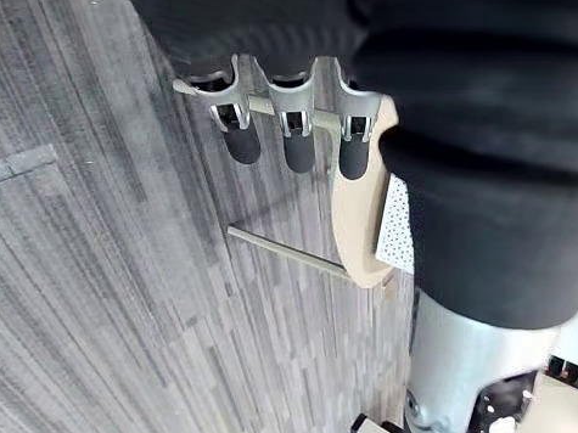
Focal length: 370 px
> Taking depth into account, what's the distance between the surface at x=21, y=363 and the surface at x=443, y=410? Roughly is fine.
85 cm.
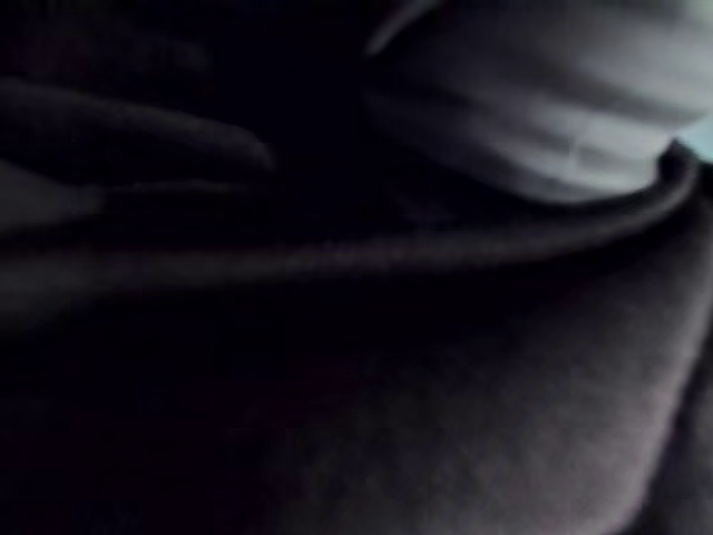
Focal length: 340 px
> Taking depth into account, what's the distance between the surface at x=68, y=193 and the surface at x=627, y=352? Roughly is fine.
10 cm.
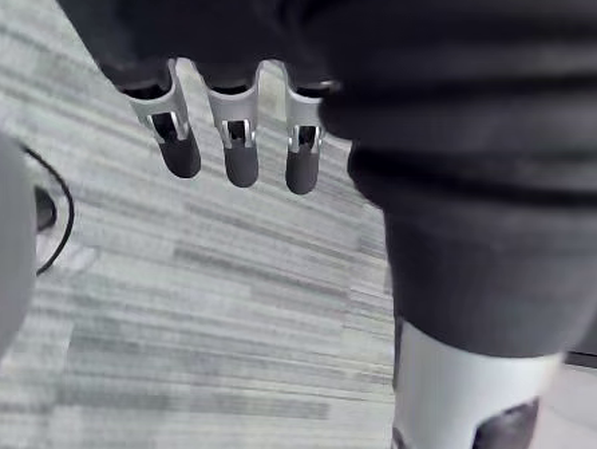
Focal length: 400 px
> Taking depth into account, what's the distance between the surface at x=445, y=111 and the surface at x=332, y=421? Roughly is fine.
75 cm.
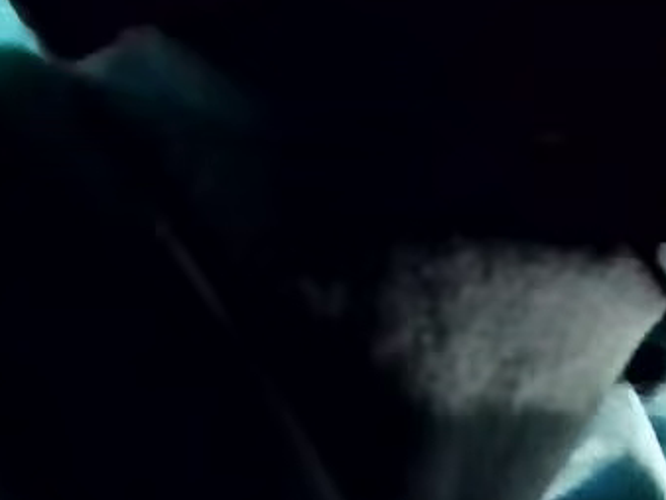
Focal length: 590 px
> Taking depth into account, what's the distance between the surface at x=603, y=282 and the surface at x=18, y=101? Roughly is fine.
7 cm.
